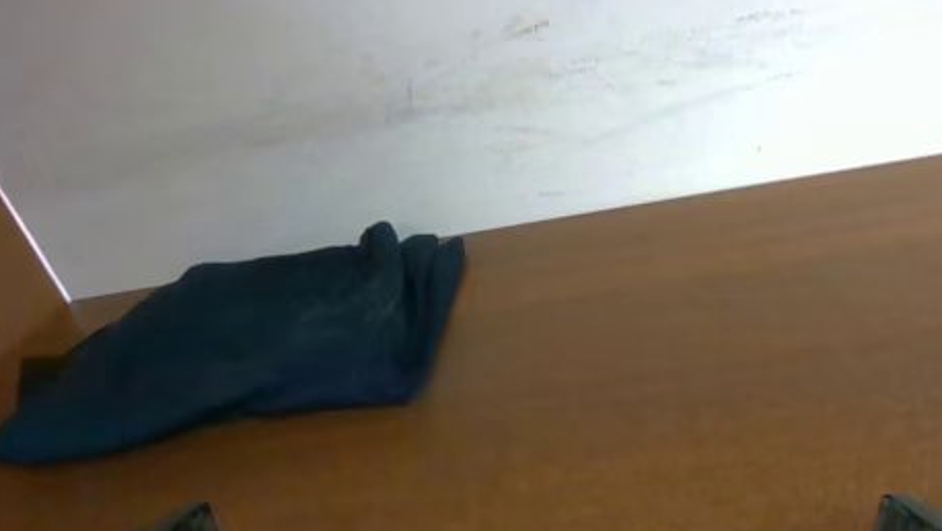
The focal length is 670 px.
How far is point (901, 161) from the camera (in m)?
0.598
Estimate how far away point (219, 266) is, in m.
0.625
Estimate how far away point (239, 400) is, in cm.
44.0
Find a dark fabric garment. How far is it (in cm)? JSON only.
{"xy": [291, 334], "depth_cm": 47.2}
